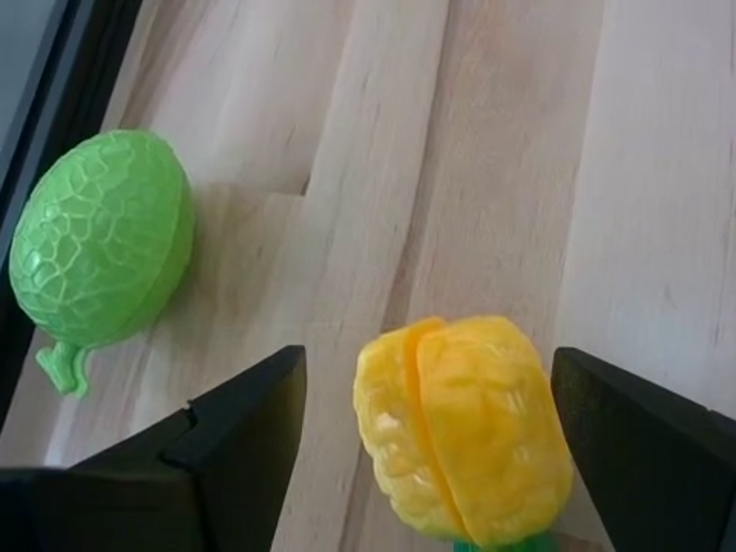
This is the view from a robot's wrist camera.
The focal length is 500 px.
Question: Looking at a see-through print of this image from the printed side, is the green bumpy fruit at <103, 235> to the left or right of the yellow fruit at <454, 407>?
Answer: left

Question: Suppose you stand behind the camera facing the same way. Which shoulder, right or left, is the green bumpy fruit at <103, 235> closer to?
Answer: left

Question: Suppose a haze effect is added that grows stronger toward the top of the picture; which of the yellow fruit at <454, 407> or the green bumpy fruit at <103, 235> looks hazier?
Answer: the green bumpy fruit

